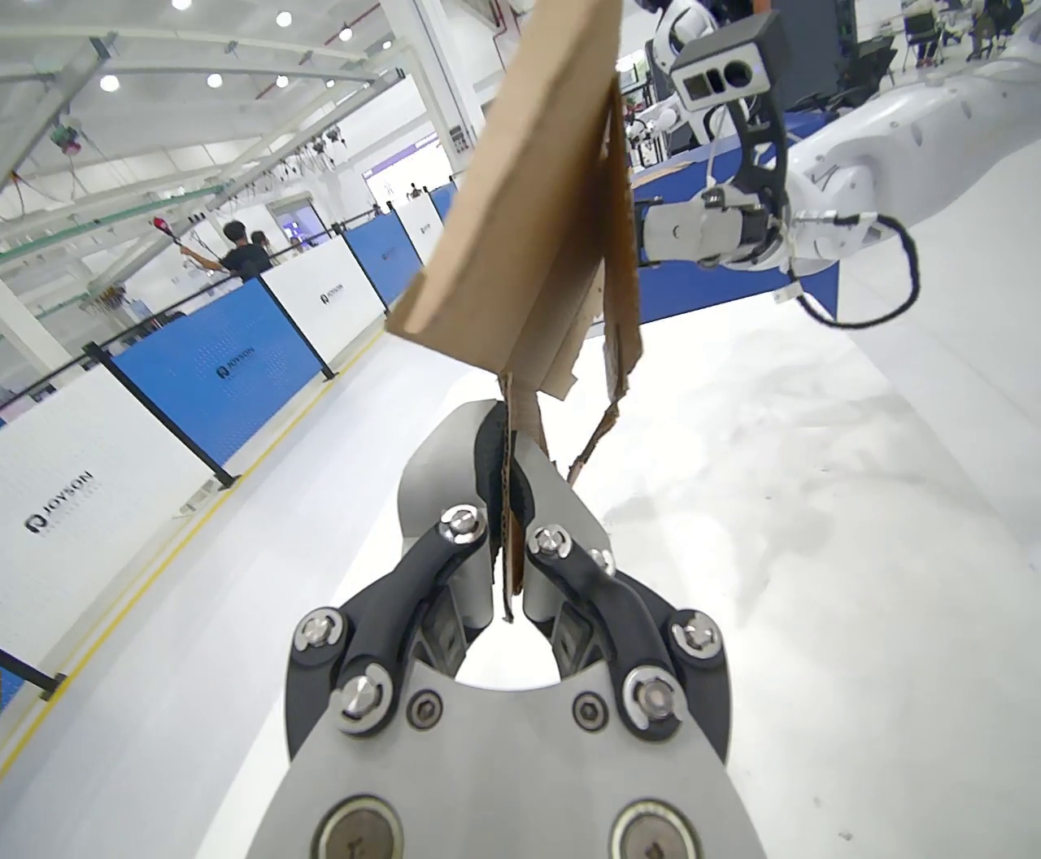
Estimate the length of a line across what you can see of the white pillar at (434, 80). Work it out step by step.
Real span ≈ 73.9 cm
Edges: (417, 88), (465, 68)
Apparent span = √((465 - 417)² + (88 - 68)²) = 52 px
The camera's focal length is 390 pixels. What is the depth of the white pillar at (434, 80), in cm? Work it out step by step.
Distance = focal length · real span / apparent span = 390 · 73.9 / 52 = 554.3 cm
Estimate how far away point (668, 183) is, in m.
0.90
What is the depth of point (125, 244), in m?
4.71
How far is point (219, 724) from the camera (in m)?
1.13
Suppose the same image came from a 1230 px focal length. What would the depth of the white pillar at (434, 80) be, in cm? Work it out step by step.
Distance = focal length · real span / apparent span = 1230 · 73.9 / 52 = 1748.0 cm
